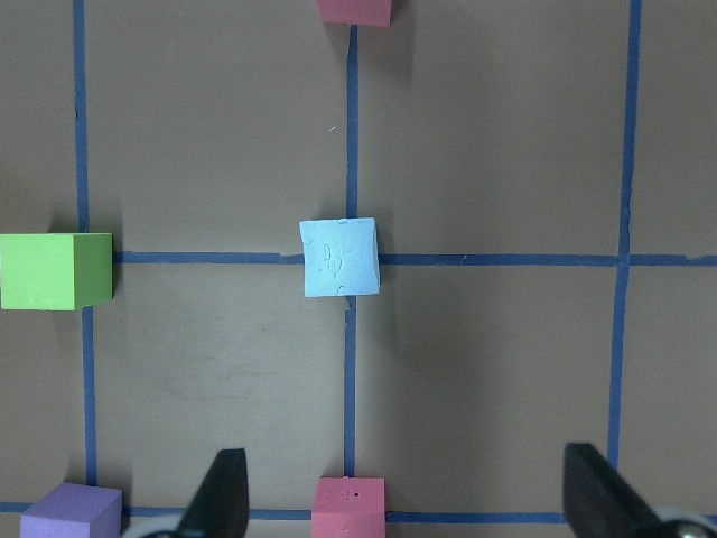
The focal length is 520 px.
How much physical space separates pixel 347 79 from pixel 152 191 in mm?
198

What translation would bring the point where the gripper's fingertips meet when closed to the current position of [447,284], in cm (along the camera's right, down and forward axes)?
(6.4, -4.6, 30.1)

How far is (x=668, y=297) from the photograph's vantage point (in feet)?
1.502

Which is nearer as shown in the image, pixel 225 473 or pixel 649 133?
pixel 225 473

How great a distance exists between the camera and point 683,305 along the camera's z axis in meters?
0.458

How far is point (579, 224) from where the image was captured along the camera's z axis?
45.5 centimetres

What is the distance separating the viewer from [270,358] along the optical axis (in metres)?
0.470

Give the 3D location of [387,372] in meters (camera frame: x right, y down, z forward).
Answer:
(0.023, 0.092, 0.468)

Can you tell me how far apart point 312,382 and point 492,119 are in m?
0.282

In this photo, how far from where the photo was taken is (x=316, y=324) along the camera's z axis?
1.530ft

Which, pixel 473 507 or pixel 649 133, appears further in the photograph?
pixel 473 507

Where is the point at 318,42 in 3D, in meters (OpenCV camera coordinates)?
(-0.037, -0.197, 0.447)

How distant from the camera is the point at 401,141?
452 millimetres

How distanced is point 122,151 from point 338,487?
35.4 cm

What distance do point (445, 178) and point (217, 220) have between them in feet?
0.669

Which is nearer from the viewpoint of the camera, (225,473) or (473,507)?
(225,473)

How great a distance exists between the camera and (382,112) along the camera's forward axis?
45.1 centimetres

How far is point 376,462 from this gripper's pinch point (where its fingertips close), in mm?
336

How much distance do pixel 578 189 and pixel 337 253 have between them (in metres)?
0.221

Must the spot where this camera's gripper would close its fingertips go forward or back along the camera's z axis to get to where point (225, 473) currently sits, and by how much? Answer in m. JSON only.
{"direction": "back", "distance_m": 0.031}

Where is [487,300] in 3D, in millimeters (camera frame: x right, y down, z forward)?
(112, 26, 461)

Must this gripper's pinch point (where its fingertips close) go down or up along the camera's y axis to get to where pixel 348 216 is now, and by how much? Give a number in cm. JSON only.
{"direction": "up", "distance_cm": 10.5}

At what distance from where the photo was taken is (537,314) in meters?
0.461

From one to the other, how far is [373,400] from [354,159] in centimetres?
21.6

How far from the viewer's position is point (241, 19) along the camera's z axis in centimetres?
44.7
